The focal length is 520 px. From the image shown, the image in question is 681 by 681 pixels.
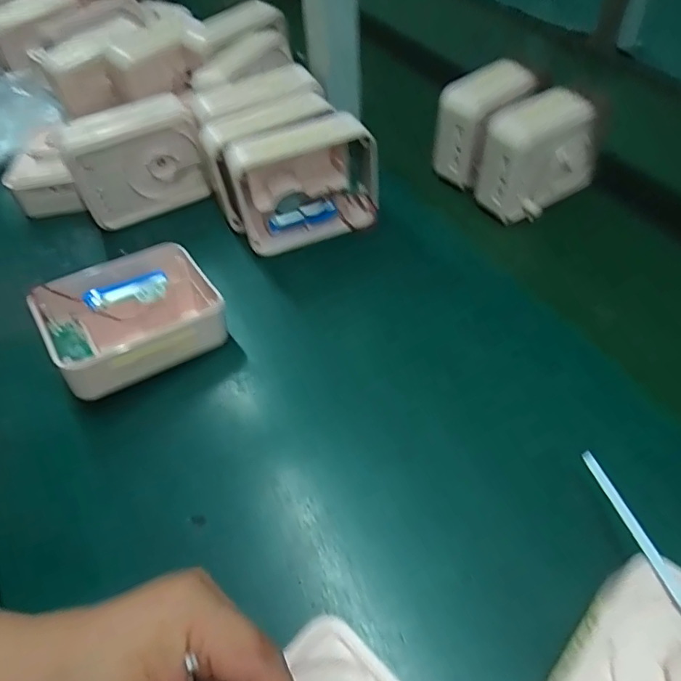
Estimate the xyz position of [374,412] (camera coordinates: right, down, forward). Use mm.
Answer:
(30, 63, 458)

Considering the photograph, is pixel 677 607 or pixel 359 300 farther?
pixel 359 300

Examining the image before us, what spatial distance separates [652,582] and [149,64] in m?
0.655

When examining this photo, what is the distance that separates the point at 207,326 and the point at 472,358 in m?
0.224

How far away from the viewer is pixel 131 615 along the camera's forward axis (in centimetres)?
21.1

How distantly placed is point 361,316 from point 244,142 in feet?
0.591

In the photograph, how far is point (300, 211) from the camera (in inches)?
19.47

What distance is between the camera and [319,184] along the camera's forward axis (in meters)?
0.475

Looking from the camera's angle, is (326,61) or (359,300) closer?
(359,300)

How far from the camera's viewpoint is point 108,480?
16.40 inches

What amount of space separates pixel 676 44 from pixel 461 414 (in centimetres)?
62.9

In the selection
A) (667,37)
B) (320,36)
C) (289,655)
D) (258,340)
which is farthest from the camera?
(667,37)

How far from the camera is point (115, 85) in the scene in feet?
1.909

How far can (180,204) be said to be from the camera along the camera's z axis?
55.4 centimetres

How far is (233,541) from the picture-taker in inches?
17.10

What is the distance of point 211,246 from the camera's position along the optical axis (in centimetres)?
50.9

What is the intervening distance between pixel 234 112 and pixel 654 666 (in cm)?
48.6

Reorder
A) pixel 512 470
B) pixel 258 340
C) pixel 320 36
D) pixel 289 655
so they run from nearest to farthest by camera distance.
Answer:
pixel 289 655
pixel 512 470
pixel 258 340
pixel 320 36

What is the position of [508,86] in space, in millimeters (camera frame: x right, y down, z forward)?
(161, -243, 500)

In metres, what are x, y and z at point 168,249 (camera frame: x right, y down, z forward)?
(-0.150, -0.079, 0.455)

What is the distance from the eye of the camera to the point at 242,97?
19.07 inches

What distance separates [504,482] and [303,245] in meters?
0.280
